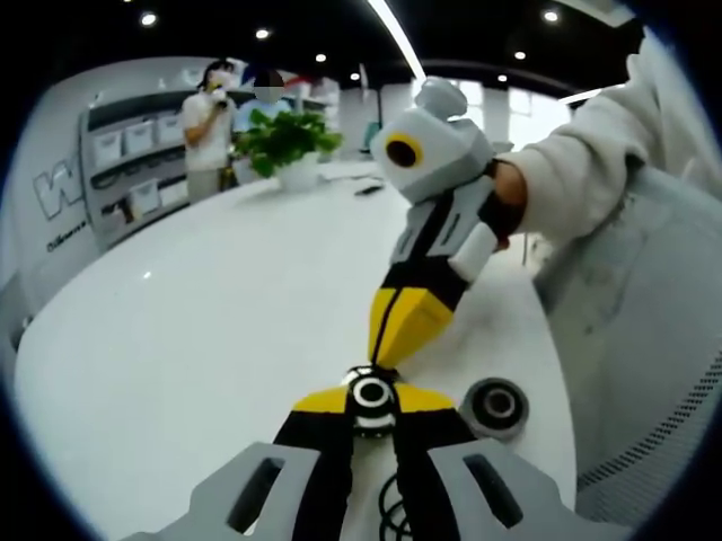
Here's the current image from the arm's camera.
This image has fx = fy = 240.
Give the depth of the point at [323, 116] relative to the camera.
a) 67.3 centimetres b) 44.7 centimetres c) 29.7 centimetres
a
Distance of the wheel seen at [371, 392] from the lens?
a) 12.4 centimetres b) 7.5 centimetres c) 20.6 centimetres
a
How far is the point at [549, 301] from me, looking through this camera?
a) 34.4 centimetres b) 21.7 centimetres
b
